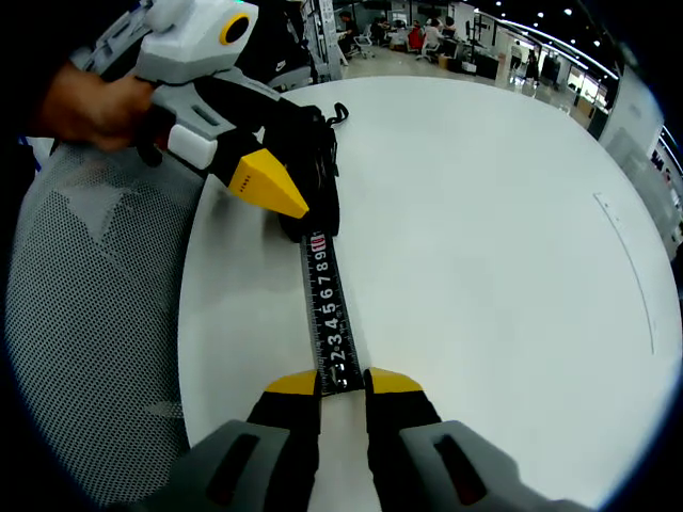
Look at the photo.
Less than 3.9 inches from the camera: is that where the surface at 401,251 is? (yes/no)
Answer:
no
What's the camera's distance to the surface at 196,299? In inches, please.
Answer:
6
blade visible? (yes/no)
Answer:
yes
